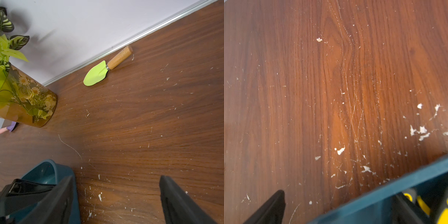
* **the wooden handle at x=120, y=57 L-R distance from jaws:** right: 0.027 m
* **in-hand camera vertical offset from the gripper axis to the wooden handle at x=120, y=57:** up: 0.059 m
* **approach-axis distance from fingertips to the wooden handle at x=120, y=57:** 0.315 m
